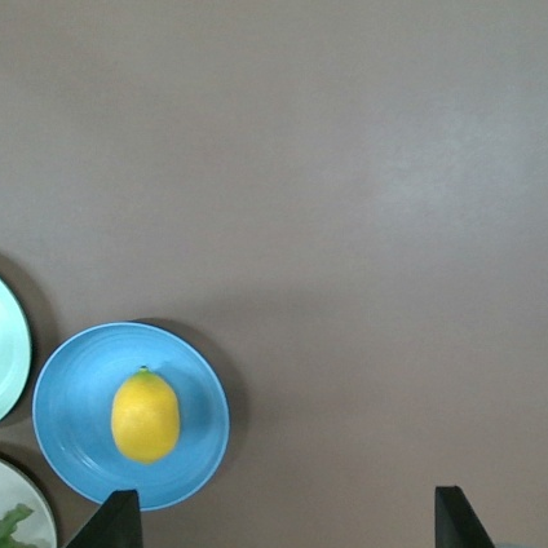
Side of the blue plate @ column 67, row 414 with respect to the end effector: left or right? left
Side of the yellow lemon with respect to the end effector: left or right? left
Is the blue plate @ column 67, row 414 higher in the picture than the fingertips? yes
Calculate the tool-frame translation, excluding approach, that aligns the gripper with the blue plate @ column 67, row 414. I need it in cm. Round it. left: 24 cm, down: 8 cm
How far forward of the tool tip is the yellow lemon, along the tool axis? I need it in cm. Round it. approx. 29 cm
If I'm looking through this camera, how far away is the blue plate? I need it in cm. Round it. approx. 50 cm
